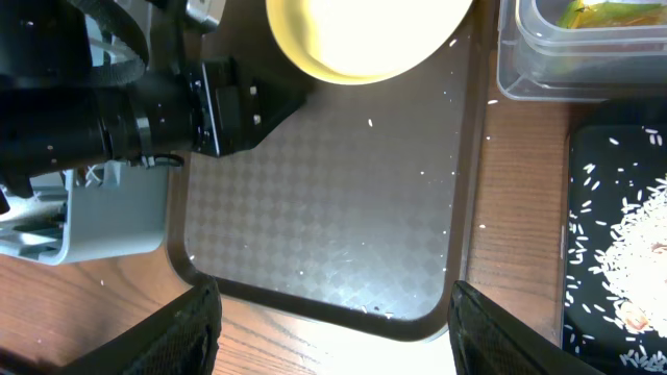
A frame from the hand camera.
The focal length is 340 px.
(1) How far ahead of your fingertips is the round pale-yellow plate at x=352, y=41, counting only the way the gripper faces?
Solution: 25.5 cm.
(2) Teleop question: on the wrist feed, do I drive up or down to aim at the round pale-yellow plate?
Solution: Up.
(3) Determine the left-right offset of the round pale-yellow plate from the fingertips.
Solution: 1.8 cm to the right.
